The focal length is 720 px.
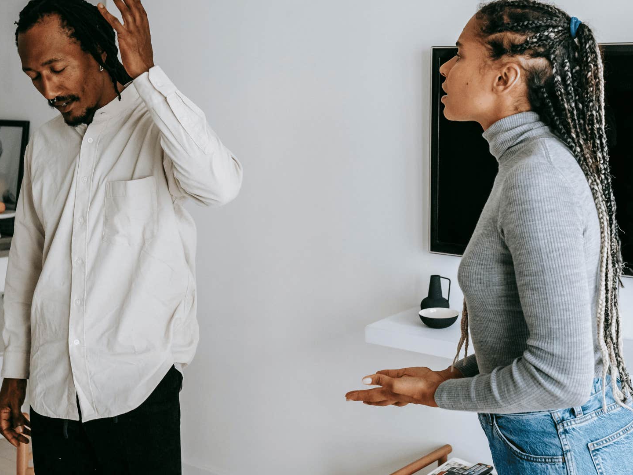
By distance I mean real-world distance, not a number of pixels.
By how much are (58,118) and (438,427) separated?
1.50 meters

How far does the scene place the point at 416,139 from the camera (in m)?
2.28

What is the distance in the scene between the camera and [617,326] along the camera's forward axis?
1.10m

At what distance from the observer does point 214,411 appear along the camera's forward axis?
293 centimetres

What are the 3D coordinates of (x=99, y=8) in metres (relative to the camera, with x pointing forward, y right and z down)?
(1.36, -0.41, -0.44)

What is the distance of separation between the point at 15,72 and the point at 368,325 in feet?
8.78

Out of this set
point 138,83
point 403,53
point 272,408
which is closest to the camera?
point 138,83

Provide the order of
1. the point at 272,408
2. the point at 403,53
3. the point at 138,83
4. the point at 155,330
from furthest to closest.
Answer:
1. the point at 272,408
2. the point at 403,53
3. the point at 155,330
4. the point at 138,83

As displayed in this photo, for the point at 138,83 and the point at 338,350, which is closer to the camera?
the point at 138,83

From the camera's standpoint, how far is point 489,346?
3.37ft

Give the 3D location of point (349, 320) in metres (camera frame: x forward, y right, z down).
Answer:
(2.51, 0.11, 0.29)

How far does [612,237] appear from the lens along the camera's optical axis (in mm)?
1056

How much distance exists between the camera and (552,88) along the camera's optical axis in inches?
40.2

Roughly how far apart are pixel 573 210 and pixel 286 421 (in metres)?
2.00

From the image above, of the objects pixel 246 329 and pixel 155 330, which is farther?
pixel 246 329

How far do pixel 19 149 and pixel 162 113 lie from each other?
9.28ft

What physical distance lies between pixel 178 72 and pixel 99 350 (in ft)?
5.49

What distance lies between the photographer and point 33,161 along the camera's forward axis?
1571 mm

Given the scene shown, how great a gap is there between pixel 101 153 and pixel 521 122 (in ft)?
2.91

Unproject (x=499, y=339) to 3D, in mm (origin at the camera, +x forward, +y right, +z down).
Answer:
(1017, 256, 143)

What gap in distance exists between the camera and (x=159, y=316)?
58.6 inches

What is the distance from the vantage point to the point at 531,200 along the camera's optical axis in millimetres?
904

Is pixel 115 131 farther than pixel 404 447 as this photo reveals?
No
